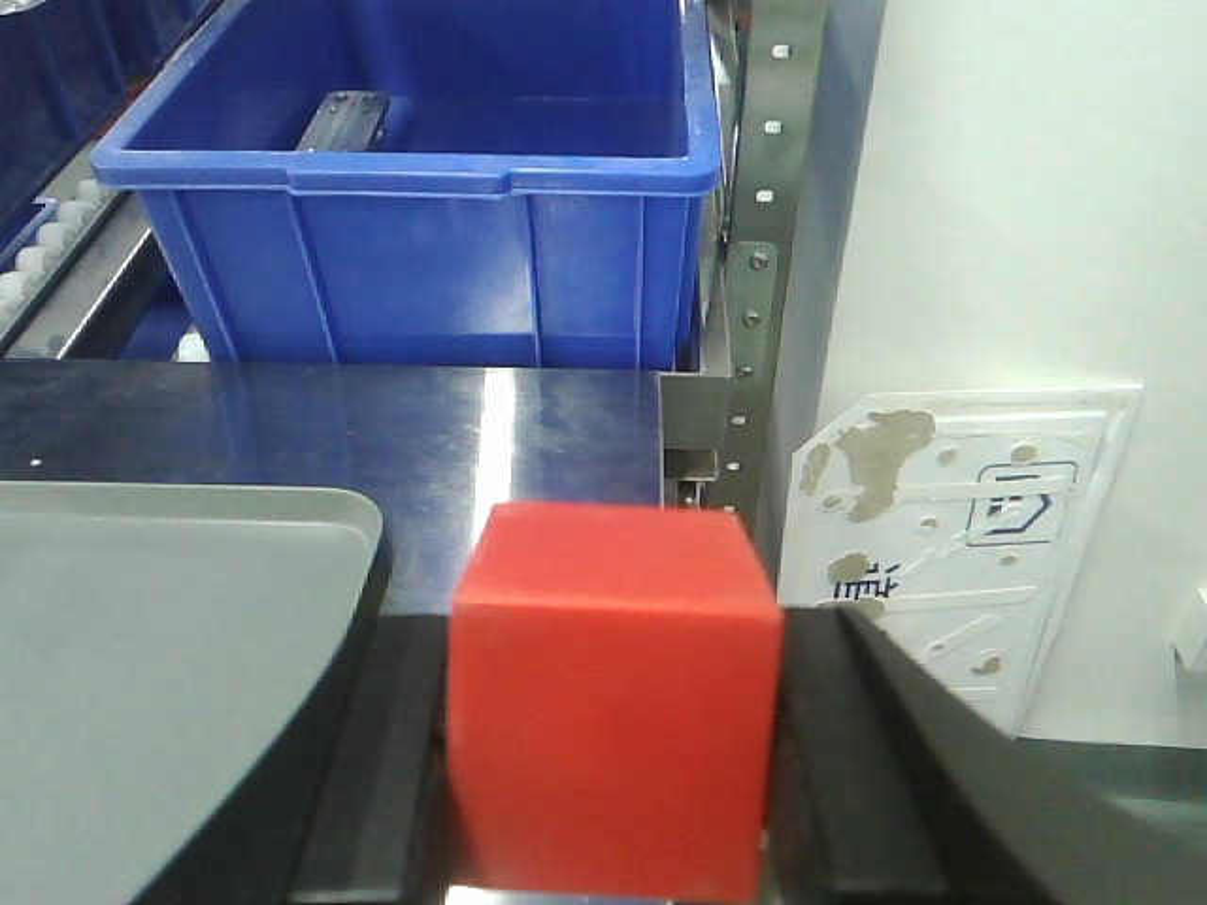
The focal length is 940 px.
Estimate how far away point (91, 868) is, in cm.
33.0
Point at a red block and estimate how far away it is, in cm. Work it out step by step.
Position in the image: (613, 645)
Edges: (449, 690), (772, 710)
Span in the image = sqrt((772 - 449)**2 + (710 - 690)**2) = 324 px
True span ~ 3.3 cm
Distance from the camera = focal length * true span / span in the image = 940 * 3.3 / 324 = 9.6 cm
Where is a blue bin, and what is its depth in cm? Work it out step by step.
Position in the image: (517, 227)
Edges: (112, 183), (715, 183)
Span in the image = 715 - 112 = 603 px
True span ~ 33.9 cm
Distance from the camera = focal length * true span / span in the image = 940 * 33.9 / 603 = 52.8 cm
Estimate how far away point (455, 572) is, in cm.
45.1
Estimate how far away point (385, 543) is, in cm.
45.7
